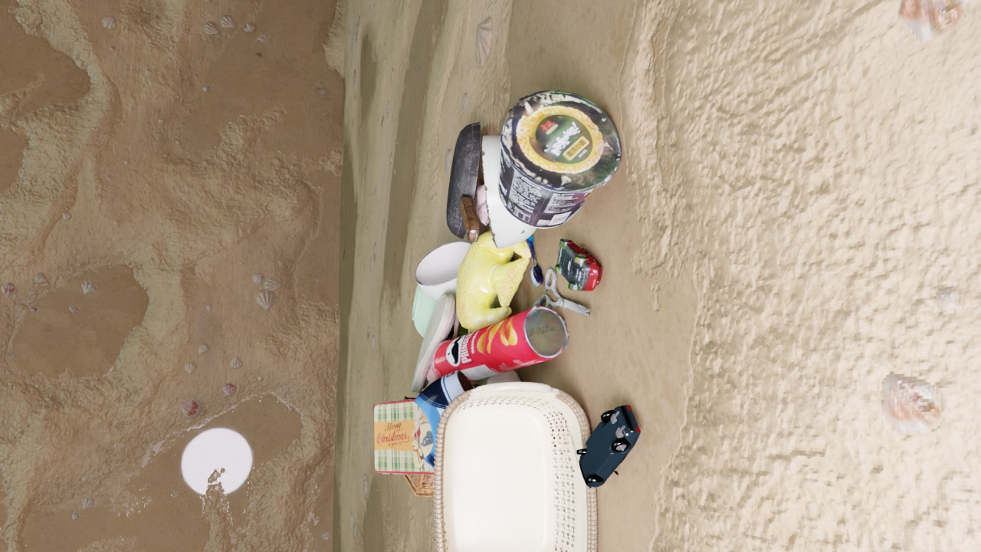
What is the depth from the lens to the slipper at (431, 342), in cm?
117.9
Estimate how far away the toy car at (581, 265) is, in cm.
83.0
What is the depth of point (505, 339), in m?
0.919
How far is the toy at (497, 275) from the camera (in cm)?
105.4
